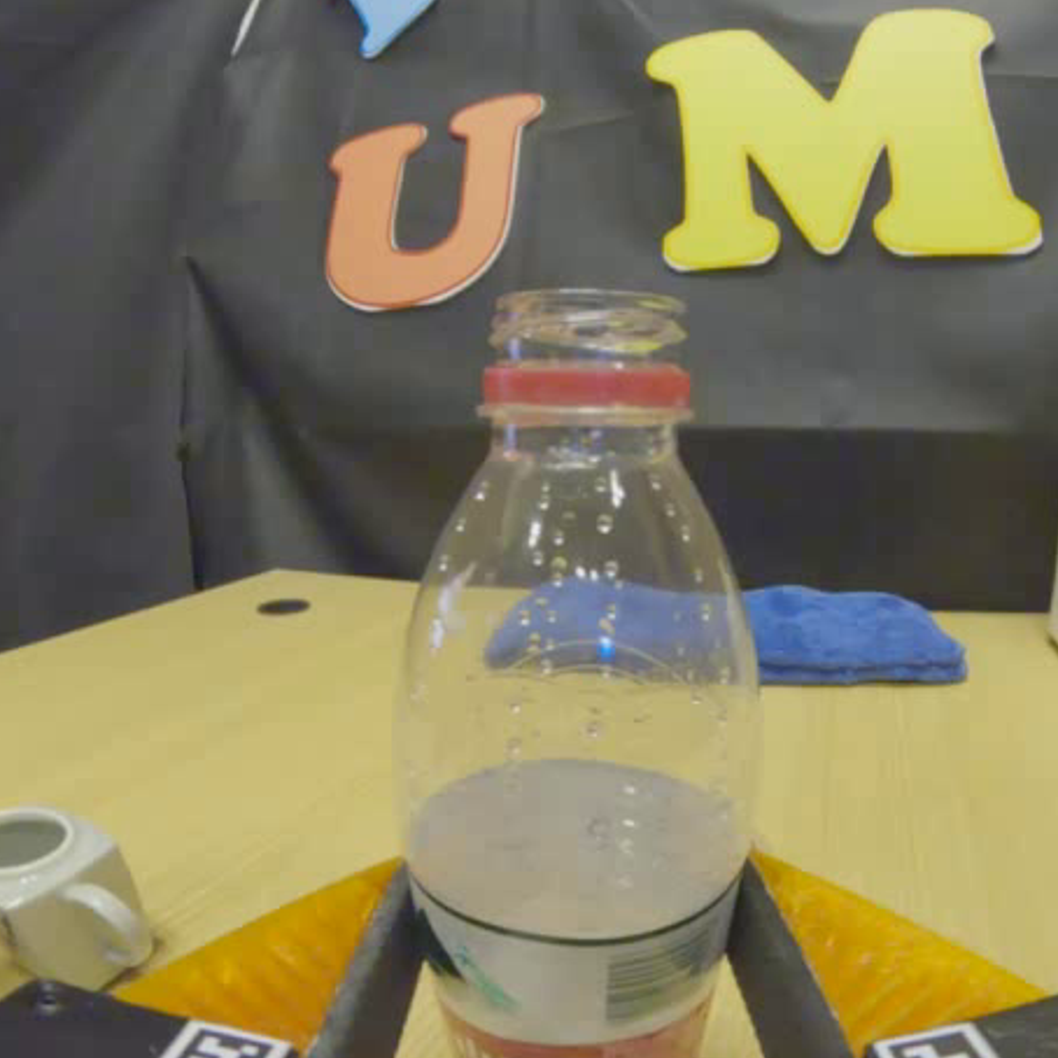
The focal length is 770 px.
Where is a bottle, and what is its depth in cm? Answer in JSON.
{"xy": [572, 718], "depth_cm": 10.1}
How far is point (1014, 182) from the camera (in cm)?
45.0
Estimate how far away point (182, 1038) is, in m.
0.067
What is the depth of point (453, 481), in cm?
80.0
